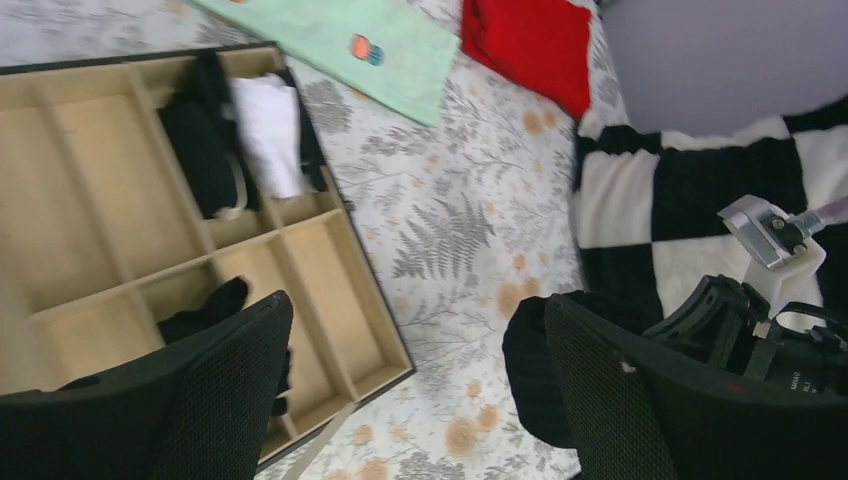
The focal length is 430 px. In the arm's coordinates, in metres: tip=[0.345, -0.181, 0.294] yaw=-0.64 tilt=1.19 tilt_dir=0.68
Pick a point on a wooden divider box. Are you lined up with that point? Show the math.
Wooden divider box: at (116, 259)
Where the gripper would land, going straight down: (259, 330)
Offset right in the image ≈ -0.110 m
Offset up in the image ≈ 0.044 m
Image right, in the arm's axes = (cos(yaw), sin(yaw)) = (cos(-0.64), sin(-0.64)) = (0.802, -0.597)
Image up, in the arm's axes = (-sin(yaw), cos(yaw)) = (0.597, 0.802)
Move = offset right · image right + offset up · image up = -0.110 · (0.802, -0.597) + 0.044 · (0.597, 0.802) = (-0.062, 0.101) m
Target = tip + move = (0.345, -0.181) + (-0.062, 0.101) = (0.283, -0.080) m
Distance to move = √((-0.062)² + 0.101²) = 0.119 m
Lined up (within 0.02 m)? 0.119 ≥ 0.02, so no
